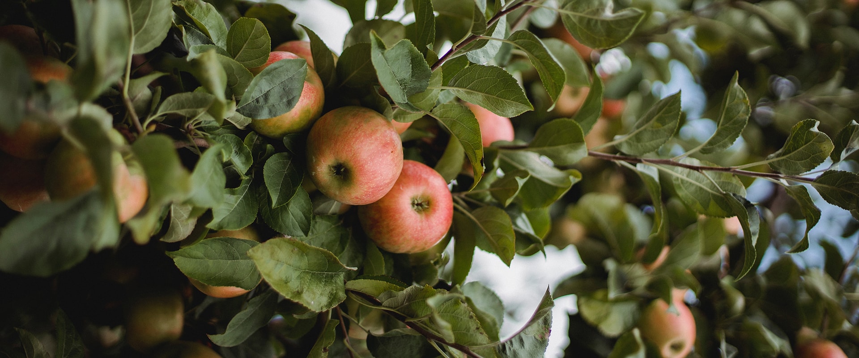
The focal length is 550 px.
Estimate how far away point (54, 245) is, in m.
0.280
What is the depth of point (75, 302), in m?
0.541
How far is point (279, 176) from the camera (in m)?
0.419
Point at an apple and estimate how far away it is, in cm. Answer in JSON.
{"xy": [83, 179], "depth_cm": 31.2}
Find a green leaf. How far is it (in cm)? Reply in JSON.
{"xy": [301, 272], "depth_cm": 41.7}
